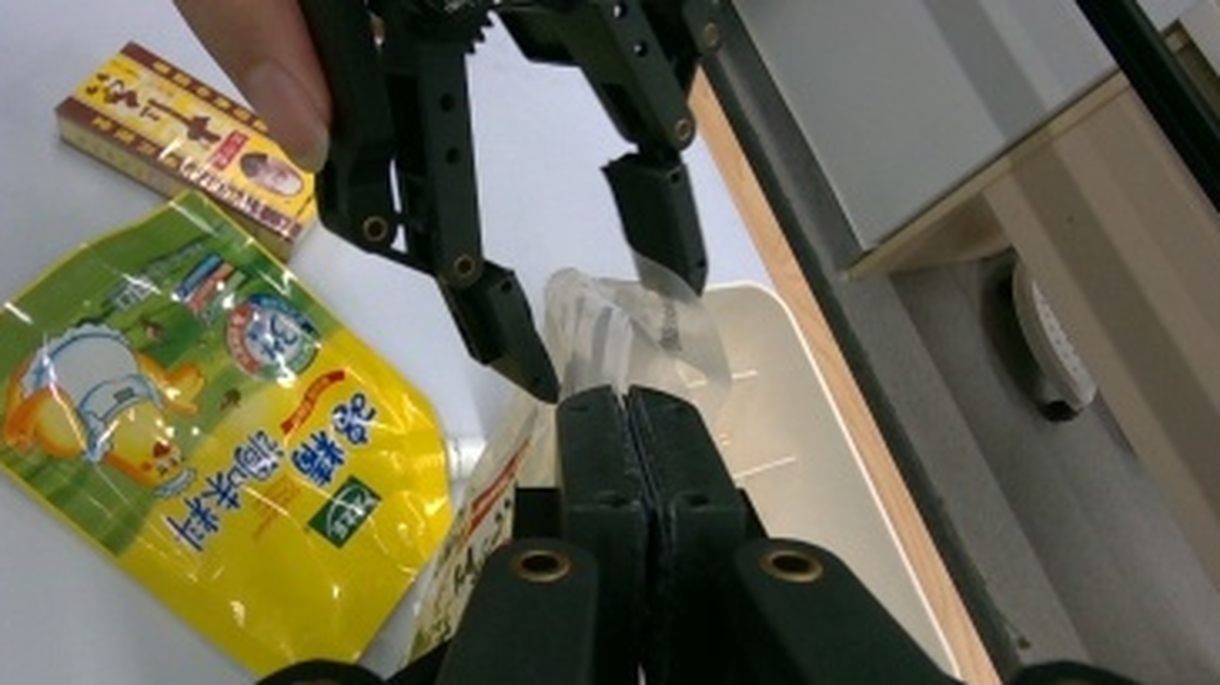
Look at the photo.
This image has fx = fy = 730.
### Sorting the image centre and the small box at <148, 118> by x ascending, which comes first, the centre or the object?
Options: the object | the centre
the object

### To get the small box at <148, 118> more centred, should the arm rotate the camera a bit left?
Options: no | yes
yes

